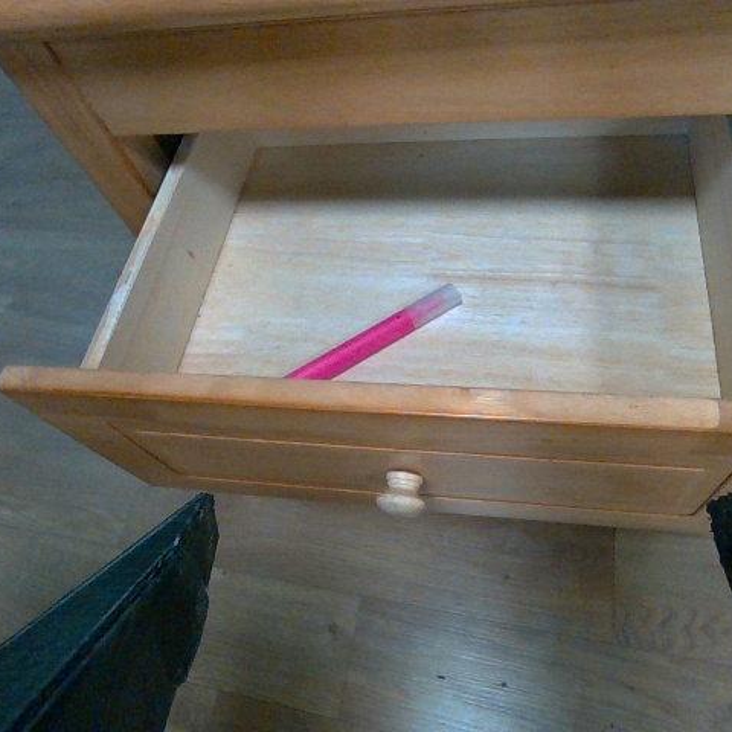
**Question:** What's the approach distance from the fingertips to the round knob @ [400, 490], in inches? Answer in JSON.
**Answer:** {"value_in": 6.0}

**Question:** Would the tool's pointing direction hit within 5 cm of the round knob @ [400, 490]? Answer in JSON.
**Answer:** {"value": false}

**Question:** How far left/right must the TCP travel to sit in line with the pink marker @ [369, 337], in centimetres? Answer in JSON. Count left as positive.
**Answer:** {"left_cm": 3.1}

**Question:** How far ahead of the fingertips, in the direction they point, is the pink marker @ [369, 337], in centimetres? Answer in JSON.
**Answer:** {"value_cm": 26.1}

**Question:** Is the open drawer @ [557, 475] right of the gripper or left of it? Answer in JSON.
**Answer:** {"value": "right"}

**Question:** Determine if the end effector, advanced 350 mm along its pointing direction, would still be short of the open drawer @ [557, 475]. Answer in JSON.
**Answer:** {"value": false}

